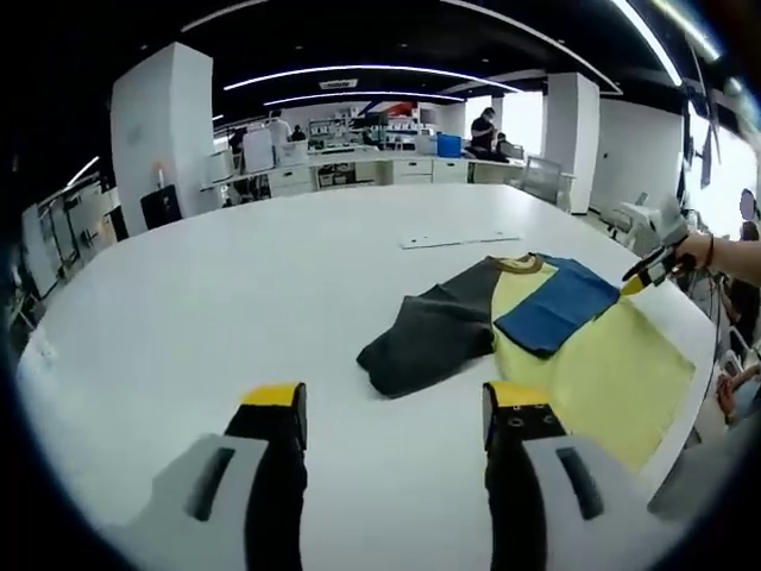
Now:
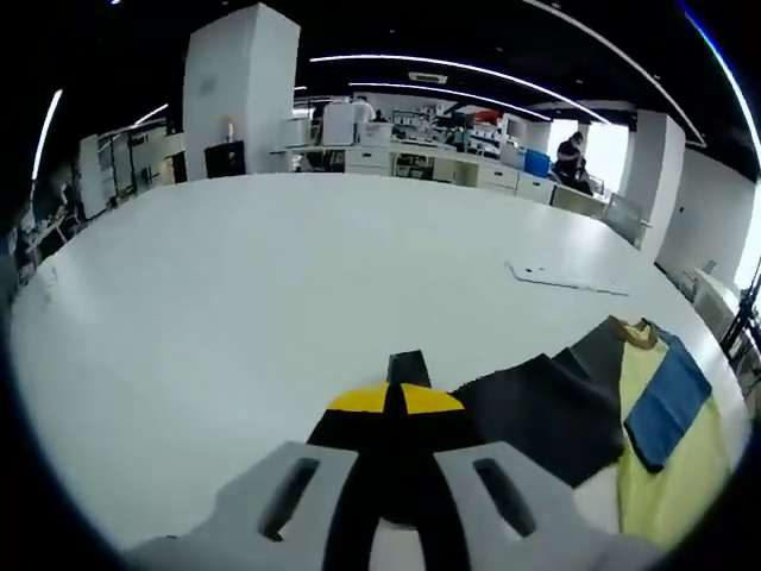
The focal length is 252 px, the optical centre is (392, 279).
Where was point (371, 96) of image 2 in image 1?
[287, 112]
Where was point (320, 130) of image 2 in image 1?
[242, 159]
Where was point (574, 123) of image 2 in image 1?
[488, 98]
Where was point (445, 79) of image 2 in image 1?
[355, 82]
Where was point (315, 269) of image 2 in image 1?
[259, 275]
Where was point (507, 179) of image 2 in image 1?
[421, 167]
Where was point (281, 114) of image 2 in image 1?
[205, 151]
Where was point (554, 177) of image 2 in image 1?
[468, 155]
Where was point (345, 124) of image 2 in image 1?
[264, 149]
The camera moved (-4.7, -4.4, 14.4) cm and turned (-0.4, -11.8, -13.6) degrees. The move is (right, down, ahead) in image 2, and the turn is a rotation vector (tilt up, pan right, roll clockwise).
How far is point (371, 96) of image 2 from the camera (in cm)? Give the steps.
Same point in image 1: (287, 112)
Lens distortion: too large to triangulate
Depth by eye ≈ 540.2 cm
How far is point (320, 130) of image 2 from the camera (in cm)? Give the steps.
Same point in image 1: (242, 159)
Lens distortion: too large to triangulate
Depth by eye ≈ 194.8 cm
